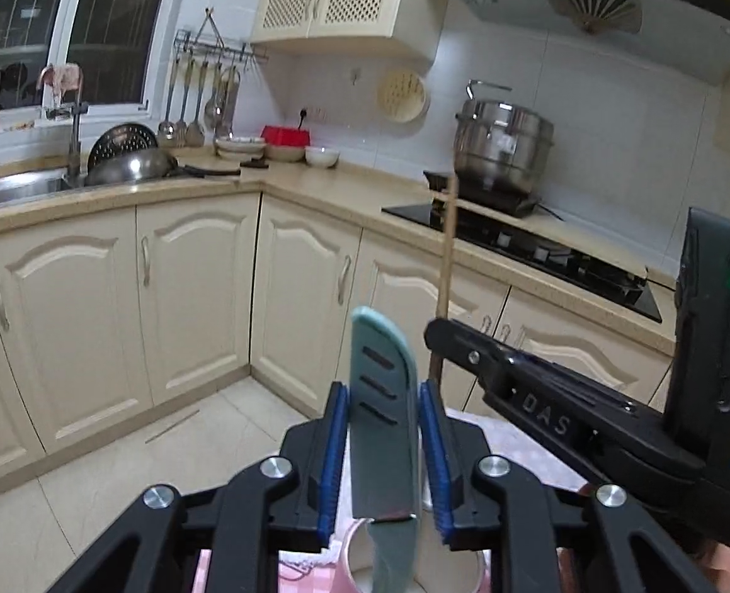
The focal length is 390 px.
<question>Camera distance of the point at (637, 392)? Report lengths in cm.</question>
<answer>67.1</answer>
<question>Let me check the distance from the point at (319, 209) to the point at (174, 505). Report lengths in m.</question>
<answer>1.039</answer>
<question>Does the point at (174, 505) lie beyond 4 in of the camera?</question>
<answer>No.</answer>
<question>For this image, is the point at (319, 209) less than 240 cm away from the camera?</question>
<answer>Yes.</answer>
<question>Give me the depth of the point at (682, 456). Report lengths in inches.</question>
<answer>3.0</answer>
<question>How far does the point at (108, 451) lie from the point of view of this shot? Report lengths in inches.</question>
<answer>38.1</answer>
